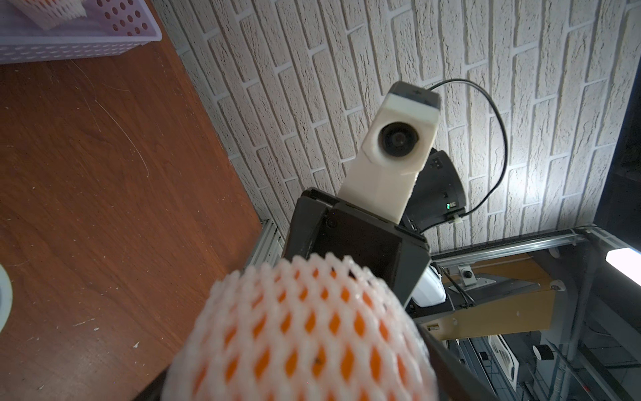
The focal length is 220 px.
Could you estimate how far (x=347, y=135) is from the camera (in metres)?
0.593

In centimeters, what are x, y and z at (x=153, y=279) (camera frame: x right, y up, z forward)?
(-24.2, -10.0, 33.6)

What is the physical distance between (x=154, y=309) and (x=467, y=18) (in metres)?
0.747

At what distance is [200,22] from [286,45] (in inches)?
7.86

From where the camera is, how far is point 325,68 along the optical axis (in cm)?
52.5

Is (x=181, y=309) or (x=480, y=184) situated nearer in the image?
(x=181, y=309)

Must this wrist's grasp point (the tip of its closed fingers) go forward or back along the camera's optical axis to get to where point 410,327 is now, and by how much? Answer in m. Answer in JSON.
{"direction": "back", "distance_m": 0.027}

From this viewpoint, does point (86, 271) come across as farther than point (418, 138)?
Yes

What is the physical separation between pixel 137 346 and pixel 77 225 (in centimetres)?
16.1

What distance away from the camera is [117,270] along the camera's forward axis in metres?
0.294

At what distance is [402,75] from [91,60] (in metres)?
0.560

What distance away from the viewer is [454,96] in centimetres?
52.2

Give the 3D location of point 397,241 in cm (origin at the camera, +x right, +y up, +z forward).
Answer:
(5.0, -2.0, 13.8)

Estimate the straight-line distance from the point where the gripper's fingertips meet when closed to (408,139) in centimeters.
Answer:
11.8

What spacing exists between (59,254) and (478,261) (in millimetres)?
967

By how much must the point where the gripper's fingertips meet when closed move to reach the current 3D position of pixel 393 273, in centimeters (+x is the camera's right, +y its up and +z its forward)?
(4.4, 1.6, 3.1)

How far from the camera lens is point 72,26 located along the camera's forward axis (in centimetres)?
30.4

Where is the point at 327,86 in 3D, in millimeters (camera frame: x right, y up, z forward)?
(28, 272, 542)

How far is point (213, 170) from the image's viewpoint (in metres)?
0.524

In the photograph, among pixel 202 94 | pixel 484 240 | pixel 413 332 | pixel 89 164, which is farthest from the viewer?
pixel 484 240

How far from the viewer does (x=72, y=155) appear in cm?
27.9

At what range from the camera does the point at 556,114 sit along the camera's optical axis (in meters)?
0.519

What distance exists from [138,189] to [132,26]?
22.9cm

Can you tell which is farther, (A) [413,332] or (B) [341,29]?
(B) [341,29]

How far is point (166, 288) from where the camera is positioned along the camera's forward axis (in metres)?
0.352

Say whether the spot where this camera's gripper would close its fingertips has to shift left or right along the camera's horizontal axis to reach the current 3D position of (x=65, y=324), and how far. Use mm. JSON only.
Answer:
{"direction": "left", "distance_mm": 265}

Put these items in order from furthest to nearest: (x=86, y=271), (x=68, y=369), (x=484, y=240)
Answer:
(x=484, y=240)
(x=86, y=271)
(x=68, y=369)
